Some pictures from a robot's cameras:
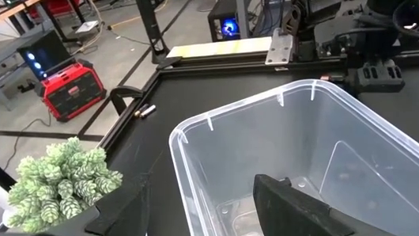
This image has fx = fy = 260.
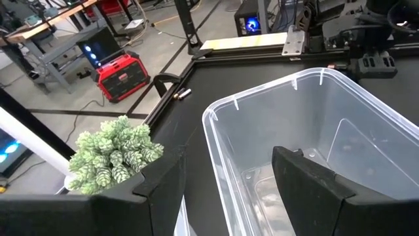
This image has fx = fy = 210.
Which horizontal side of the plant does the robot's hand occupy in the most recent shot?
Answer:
Right
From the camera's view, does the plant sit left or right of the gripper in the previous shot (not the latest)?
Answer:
Left
